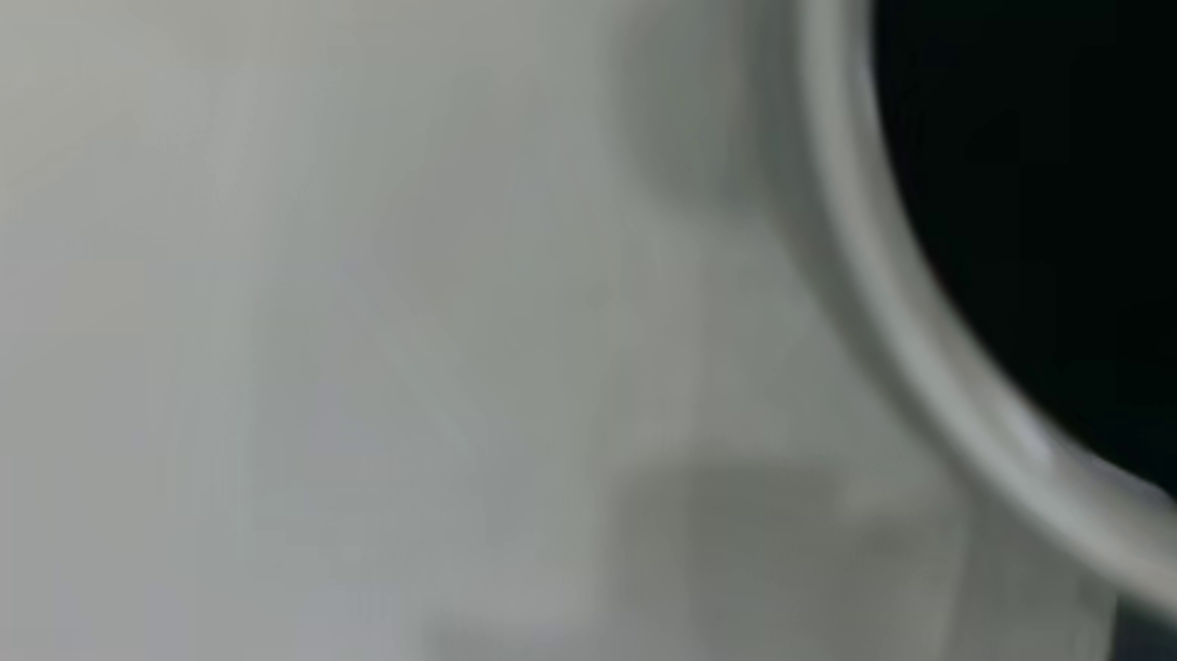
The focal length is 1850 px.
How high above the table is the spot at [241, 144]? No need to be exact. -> Approx. 0.00 m.
